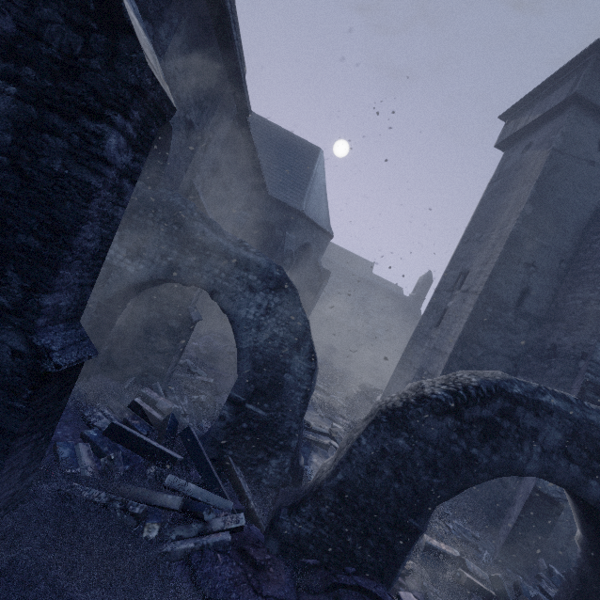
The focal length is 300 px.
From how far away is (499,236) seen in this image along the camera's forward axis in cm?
1082

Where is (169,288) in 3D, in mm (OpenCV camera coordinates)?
(-3032, -275, 6994)

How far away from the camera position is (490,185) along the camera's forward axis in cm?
1329

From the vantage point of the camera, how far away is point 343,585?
3.88 m

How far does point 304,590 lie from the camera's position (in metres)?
3.97

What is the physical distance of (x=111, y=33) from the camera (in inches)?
102

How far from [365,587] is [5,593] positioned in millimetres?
3794

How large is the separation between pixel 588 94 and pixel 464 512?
45.4 feet

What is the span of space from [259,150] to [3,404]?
17023 millimetres

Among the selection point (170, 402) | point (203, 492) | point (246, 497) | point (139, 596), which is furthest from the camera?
point (170, 402)

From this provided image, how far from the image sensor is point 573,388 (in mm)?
8208

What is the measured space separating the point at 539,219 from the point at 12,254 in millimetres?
13444

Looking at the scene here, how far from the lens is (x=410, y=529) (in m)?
4.28

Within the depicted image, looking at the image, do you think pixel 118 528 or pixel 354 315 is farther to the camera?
pixel 354 315

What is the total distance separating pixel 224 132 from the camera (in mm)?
7346

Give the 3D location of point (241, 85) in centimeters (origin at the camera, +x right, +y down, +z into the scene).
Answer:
(-121, -442, 619)

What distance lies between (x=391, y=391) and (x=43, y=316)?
12.6m

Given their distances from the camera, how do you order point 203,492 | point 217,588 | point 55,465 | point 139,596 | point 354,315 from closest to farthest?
point 139,596
point 217,588
point 55,465
point 203,492
point 354,315

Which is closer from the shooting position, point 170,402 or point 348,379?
point 170,402

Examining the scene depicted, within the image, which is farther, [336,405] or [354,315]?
[354,315]

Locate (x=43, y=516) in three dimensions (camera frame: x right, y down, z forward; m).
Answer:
(-2.94, 2.48, 3.44)

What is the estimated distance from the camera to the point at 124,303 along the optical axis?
244 inches

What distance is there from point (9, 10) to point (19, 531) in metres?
4.89
